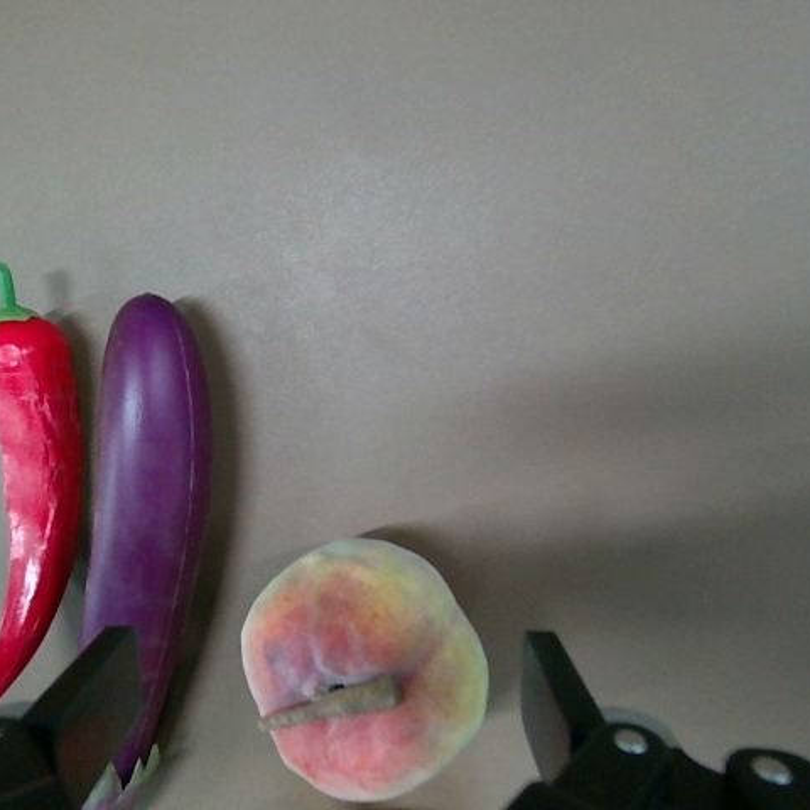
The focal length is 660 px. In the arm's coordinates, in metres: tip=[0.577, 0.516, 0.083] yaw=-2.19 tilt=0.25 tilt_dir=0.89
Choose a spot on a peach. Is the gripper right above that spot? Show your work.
Peach: at (363, 667)
Spot straight below the gripper: (362, 605)
Gap right in the picture ≈ 0.002 m
Gap up in the picture ≈ -0.016 m
Picture right, in the arm's axes = (cos(yaw), sin(yaw)) = (cos(-2.19), sin(-2.19)) = (-0.580, -0.814)
Picture up, in the arm's axes = (-sin(yaw), cos(yaw)) = (0.814, -0.580)
Move = gap right · picture right + gap up · picture up = 0.002 · (-0.580, -0.814) + (-0.016) · (0.814, -0.580) = (-0.014, 0.008) m
Goal = tip + move = (0.577, 0.516) + (-0.014, 0.008) = (0.563, 0.524) m
Length of the move = √((-0.014)² + 0.008²) = 0.016 m
Lined up (within 0.02 m)? 0.016 < 0.02, so yes
